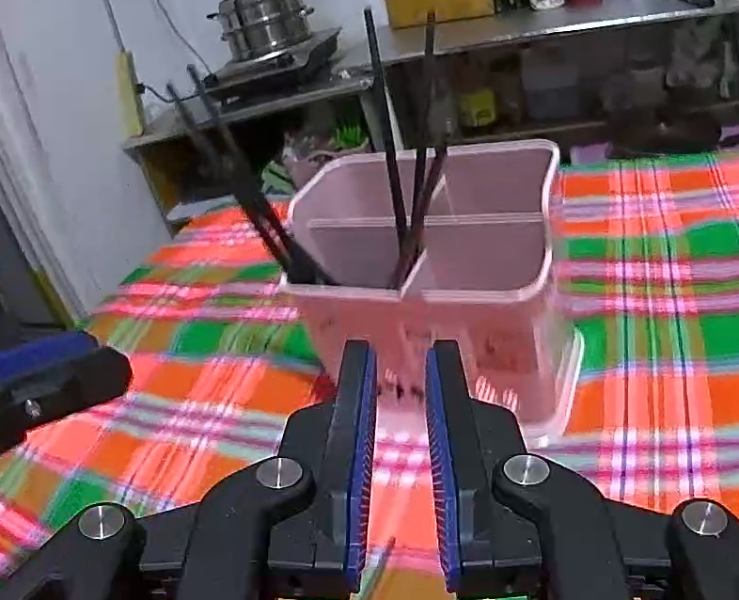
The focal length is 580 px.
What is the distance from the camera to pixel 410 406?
0.342 meters

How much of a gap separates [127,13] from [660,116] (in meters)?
1.511

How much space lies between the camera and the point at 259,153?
157.1cm

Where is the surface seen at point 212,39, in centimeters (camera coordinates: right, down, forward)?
(-53.2, -84.1, 172.5)

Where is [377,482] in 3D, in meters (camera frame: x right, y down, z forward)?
(0.004, 0.106, 0.322)

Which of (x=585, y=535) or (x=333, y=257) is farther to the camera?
(x=333, y=257)

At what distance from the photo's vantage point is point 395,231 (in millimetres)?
314

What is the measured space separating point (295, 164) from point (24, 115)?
0.709 metres

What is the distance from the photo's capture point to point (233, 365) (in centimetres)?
44.6

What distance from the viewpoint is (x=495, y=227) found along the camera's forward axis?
11.23 inches

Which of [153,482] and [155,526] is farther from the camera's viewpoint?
[153,482]

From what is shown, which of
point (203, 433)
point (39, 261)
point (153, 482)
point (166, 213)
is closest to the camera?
point (153, 482)

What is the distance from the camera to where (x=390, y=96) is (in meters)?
1.305

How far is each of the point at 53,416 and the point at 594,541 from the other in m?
0.160

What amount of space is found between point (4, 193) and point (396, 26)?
3.943ft

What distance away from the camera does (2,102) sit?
1131 millimetres

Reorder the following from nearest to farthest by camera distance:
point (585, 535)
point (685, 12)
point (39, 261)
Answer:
1. point (585, 535)
2. point (685, 12)
3. point (39, 261)

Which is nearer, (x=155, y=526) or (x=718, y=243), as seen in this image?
(x=155, y=526)

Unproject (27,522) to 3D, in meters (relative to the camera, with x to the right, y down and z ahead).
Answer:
(-0.251, 0.174, 0.353)

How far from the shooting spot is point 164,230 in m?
1.638

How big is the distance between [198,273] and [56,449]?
0.851ft

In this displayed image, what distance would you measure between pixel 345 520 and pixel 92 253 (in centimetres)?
153.4

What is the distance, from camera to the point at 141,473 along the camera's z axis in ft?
1.219
